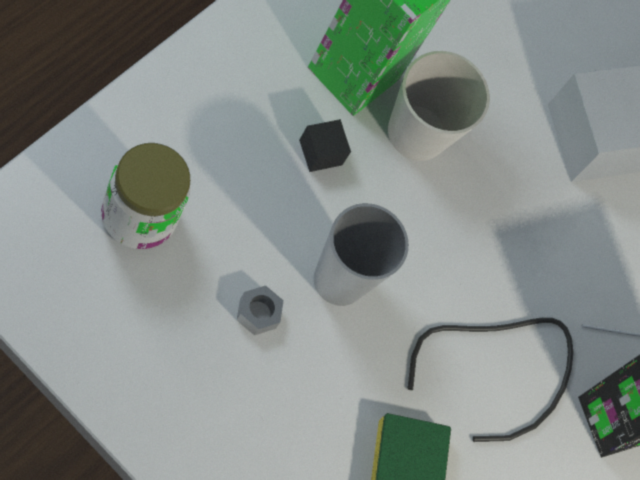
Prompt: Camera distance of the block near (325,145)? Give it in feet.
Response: 5.4 ft

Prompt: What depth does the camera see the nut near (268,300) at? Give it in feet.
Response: 5.3 ft

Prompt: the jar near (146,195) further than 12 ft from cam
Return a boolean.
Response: false

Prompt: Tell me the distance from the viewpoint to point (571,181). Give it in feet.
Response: 5.7 ft

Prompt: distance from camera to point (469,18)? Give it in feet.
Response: 5.8 ft

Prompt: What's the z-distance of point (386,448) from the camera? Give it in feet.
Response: 5.2 ft

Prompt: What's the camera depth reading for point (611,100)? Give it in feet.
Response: 5.6 ft

